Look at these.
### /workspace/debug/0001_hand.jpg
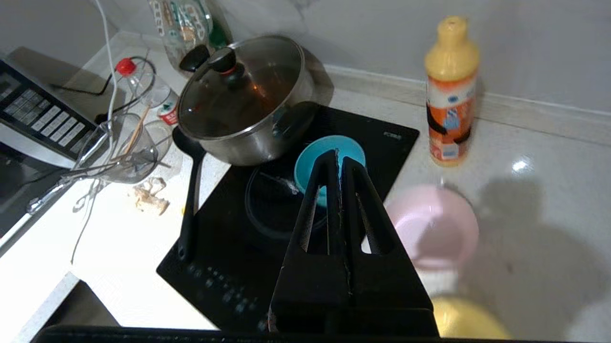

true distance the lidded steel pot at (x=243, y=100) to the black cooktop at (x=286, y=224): 24.4 cm.
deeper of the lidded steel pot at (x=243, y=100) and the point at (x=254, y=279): The lidded steel pot at (x=243, y=100).
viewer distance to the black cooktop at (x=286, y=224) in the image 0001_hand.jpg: 50.9 cm.
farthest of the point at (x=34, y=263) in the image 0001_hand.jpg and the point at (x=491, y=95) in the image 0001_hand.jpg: The point at (x=34, y=263) in the image 0001_hand.jpg.
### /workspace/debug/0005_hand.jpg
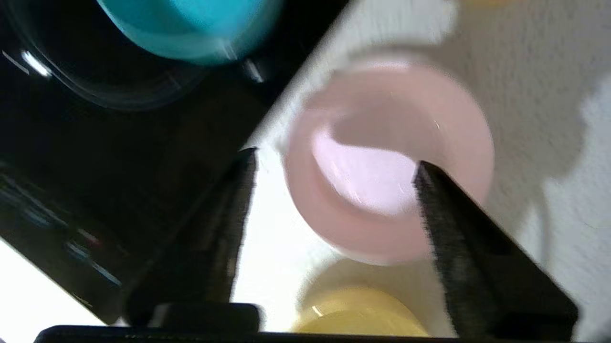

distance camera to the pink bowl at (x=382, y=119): 20.8 cm.
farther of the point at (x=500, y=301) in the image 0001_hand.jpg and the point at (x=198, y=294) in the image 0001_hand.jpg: The point at (x=198, y=294) in the image 0001_hand.jpg.
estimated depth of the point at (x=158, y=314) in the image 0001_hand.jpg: 48.1 cm.
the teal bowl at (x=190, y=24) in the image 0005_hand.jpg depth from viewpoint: 20.9 cm.
